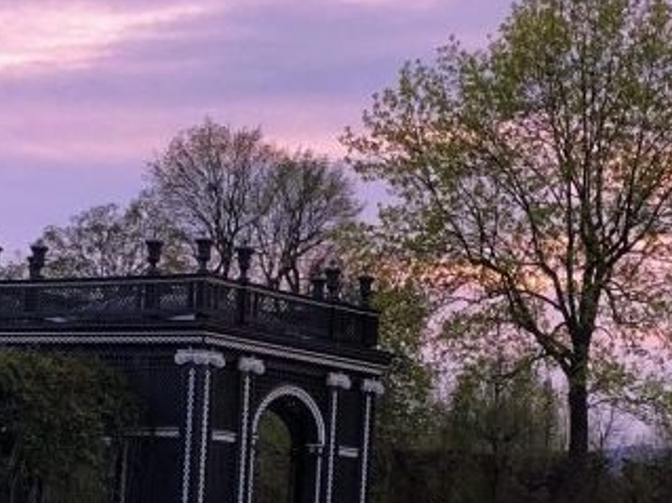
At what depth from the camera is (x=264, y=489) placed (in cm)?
4574

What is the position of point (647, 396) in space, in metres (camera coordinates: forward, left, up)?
(41.10, -7.08, -3.30)

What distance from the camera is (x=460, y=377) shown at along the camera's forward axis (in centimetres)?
4360

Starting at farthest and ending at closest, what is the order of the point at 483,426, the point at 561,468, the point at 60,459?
the point at 483,426, the point at 561,468, the point at 60,459

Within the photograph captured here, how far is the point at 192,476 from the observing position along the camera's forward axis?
114ft

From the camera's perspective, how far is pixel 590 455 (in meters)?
41.4

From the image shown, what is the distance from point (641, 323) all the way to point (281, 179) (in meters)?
21.1

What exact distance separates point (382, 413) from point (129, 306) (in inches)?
685

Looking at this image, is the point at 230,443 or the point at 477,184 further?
the point at 477,184

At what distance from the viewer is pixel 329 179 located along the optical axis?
6150cm

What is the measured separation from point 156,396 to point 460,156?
10232 mm

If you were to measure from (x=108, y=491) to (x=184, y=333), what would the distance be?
11.6 ft

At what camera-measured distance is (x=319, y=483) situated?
38.1 meters

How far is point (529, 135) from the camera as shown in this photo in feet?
138

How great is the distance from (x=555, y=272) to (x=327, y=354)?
21.8ft

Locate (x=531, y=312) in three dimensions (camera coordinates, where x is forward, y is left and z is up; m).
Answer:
(42.32, -4.58, -1.43)

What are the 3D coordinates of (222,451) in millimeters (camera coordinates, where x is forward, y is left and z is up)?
(35317, 2234, -3930)

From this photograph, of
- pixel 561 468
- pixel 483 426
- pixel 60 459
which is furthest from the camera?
pixel 483 426

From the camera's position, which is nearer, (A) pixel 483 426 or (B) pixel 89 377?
(B) pixel 89 377

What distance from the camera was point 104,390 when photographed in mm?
35176

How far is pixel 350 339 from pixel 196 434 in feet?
19.0

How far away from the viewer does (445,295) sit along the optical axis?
42.6 meters
